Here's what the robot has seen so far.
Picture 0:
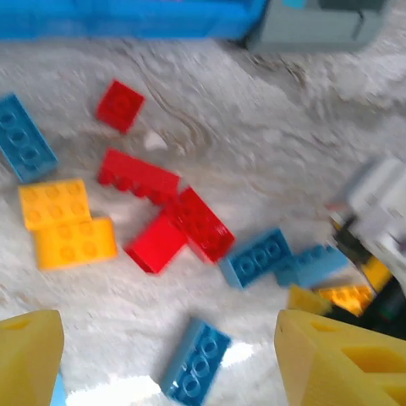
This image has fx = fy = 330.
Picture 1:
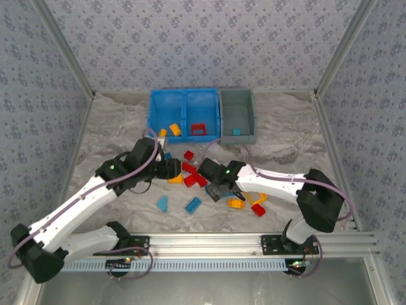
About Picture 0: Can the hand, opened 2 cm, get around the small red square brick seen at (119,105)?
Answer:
No.
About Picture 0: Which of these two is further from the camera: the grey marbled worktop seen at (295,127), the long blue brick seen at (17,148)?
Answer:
grey marbled worktop
